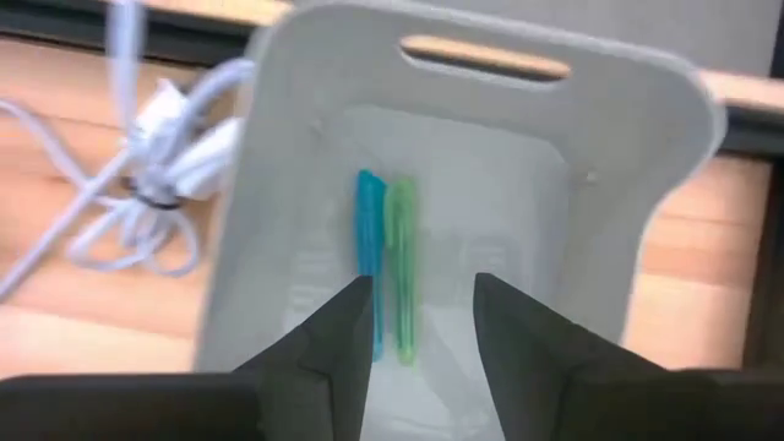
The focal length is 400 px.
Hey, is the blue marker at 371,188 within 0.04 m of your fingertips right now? no
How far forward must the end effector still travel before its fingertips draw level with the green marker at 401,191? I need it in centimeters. 8.9
